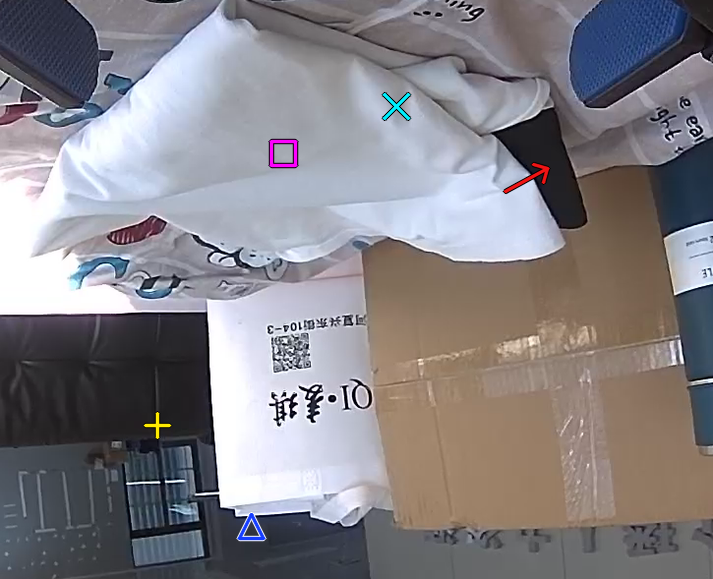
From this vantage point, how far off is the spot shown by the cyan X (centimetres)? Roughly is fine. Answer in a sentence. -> The camera is 30 centimeters from the spot shown by the cyan X.
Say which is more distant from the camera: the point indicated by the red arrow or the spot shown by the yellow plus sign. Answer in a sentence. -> The spot shown by the yellow plus sign, it's more distant.
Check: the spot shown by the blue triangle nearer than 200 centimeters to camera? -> no
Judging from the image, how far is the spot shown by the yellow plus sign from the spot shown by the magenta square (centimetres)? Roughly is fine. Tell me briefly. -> About 158 centimeters apart.
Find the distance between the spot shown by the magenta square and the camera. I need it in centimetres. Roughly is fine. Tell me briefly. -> Close to 31 centimeters.
